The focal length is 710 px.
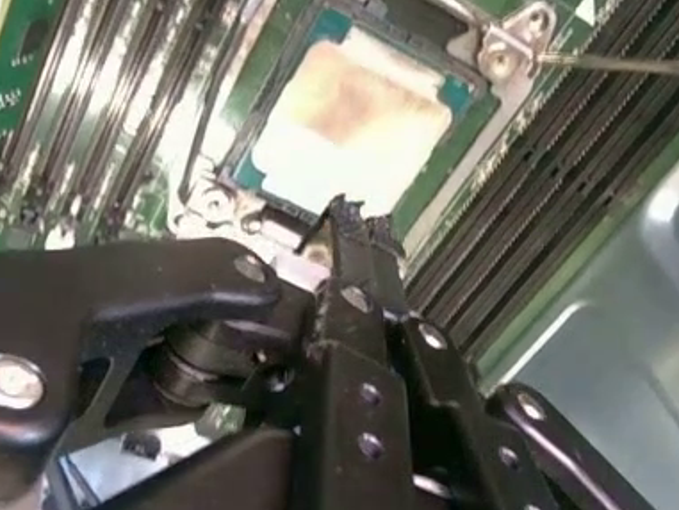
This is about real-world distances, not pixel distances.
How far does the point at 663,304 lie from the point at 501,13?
9.0cm

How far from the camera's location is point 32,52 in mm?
161

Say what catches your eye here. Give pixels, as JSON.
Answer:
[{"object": "thin silvery wire lever", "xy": [662, 65]}]

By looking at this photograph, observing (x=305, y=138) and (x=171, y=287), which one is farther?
(x=305, y=138)

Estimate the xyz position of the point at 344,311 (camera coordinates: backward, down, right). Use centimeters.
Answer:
(-12.0, 1.0, 0.1)

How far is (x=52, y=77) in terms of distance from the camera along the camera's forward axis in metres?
0.176

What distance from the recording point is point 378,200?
200 mm

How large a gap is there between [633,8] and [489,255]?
0.077 m

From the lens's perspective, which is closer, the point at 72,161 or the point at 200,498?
the point at 200,498

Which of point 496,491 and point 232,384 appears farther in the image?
point 232,384

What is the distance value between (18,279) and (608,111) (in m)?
0.167

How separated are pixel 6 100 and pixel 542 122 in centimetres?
13.8

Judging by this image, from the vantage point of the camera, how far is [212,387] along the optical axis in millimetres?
108

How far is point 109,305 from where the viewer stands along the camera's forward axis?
86mm

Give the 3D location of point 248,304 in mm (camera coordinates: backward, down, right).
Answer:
(-106, 7, -14)

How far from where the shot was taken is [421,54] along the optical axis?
0.183 metres

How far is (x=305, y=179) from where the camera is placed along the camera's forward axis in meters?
0.194

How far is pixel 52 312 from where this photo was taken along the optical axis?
79 mm
